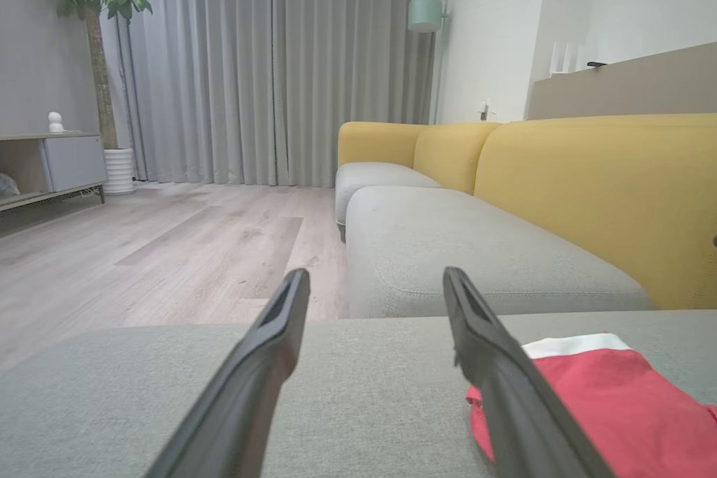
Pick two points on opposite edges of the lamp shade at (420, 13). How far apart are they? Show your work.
Real span ≈ 27.8 cm
Edge pixels: (408, 13), (442, 13)
Span in pixels = 442 - 408 = 34 px
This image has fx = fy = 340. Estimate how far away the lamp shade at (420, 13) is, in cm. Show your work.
Depth = focal length * real span / span in pixels = 340 * 27.8 / 34 = 278.0 cm
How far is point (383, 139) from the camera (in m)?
2.710
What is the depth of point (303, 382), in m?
0.296
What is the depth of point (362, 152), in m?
2.749
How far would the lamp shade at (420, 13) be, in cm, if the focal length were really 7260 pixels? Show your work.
Depth = focal length * real span / span in pixels = 7260 * 27.8 / 34 = 5936.1 cm
